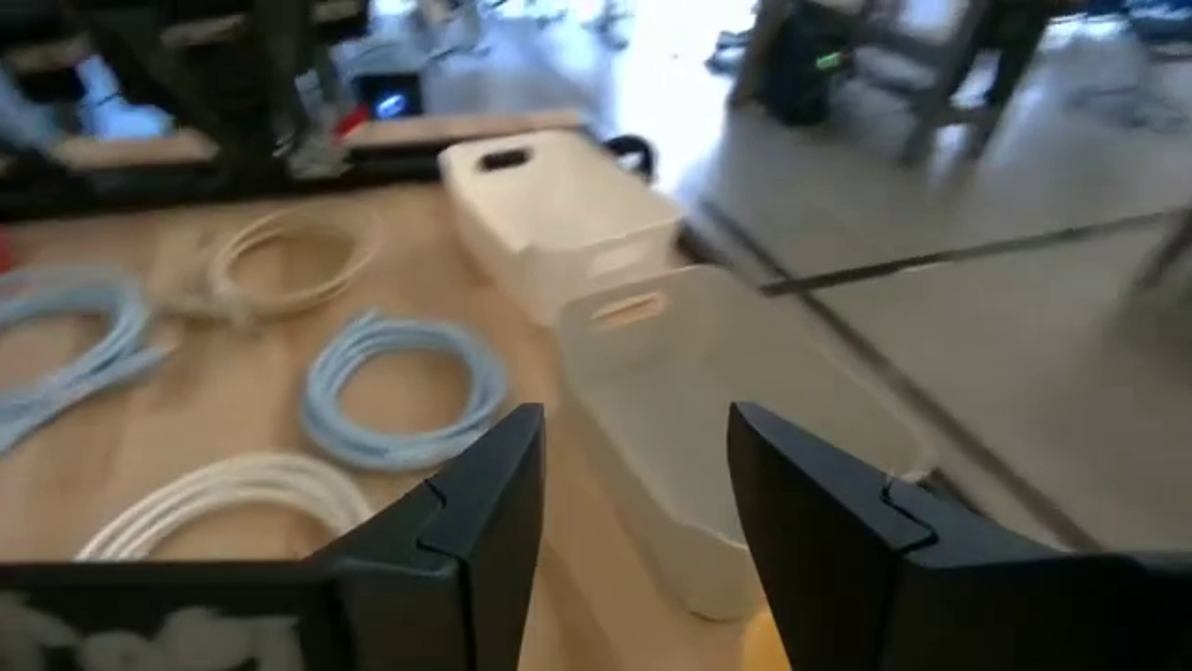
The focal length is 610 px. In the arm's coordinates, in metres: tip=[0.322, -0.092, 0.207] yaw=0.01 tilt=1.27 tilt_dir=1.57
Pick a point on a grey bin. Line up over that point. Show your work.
Grey bin: at (675, 414)
Going straight down, the gripper lands: below the picture
Error right in the picture: about 0.054 m
Error up in the picture: about 0.223 m
Picture right, in the arm's axes = (cos(yaw), sin(yaw)) = (cos(0.01), sin(0.01)) = (1.000, 0.010)
Picture up, in the arm's axes = (-sin(yaw), cos(yaw)) = (-0.010, 1.000)
Move = error right * picture right + error up * picture up = 0.054 * (1.000, 0.010) + 0.223 * (-0.010, 1.000) = (0.052, 0.224) m
Goal = tip + move = (0.322, -0.092) + (0.052, 0.224) = (0.374, 0.132) m
Distance to move = sqrt(0.052^2 + 0.224^2) = 0.230 m
Lined up before the move (within 0.02 m)? 0.230 >= 0.02, so no
